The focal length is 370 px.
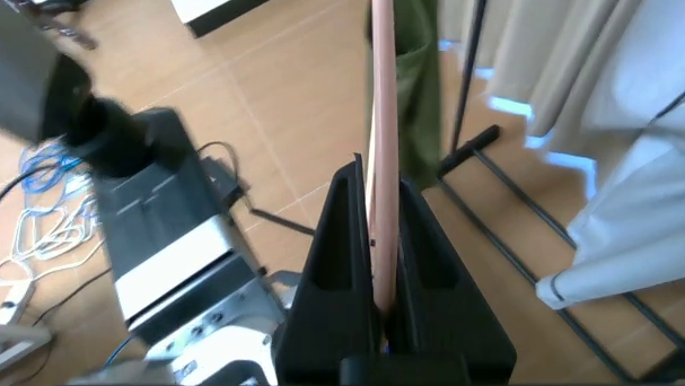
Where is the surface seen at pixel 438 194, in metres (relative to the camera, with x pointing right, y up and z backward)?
(0.301, -0.006, -1.139)

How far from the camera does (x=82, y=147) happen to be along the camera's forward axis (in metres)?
0.404

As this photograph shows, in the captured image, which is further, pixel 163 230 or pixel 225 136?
pixel 225 136

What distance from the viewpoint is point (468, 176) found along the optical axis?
1137 millimetres

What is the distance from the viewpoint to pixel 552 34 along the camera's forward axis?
0.862m

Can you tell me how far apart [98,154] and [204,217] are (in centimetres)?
14.1

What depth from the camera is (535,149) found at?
112.4 centimetres

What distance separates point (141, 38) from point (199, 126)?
0.725 metres

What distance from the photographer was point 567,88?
35.26 inches

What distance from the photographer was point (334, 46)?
146.3 centimetres

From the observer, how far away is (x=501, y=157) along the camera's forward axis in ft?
3.743

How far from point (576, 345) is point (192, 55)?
1.787 meters

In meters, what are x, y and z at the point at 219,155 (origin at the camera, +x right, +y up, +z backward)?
(-0.461, 0.141, -1.383)

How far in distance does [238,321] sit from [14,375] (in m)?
1.286

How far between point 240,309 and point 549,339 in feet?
2.831

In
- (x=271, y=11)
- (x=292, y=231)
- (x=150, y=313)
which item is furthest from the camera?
(x=271, y=11)

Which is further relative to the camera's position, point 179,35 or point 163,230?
point 179,35

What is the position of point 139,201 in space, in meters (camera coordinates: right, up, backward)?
(-0.243, -0.010, -0.439)

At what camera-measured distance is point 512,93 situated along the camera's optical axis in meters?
1.080

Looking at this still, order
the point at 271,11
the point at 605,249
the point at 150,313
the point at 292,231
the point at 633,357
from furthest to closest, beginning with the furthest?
1. the point at 271,11
2. the point at 292,231
3. the point at 633,357
4. the point at 605,249
5. the point at 150,313

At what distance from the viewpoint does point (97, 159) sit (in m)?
0.420

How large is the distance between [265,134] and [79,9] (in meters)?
1.576

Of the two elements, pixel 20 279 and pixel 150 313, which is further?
pixel 20 279
